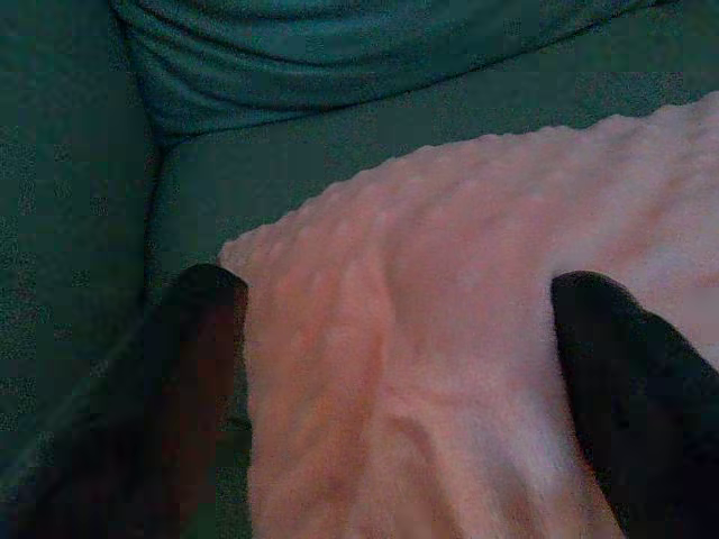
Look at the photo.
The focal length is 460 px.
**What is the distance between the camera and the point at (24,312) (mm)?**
Approx. 175mm

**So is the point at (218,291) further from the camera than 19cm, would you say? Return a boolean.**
False

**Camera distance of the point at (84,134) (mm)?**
Approx. 254mm

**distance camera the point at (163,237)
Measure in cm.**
Approx. 29.2cm

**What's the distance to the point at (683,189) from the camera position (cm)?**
Approx. 12.4cm

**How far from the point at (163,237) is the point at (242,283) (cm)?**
Approx. 22.2cm

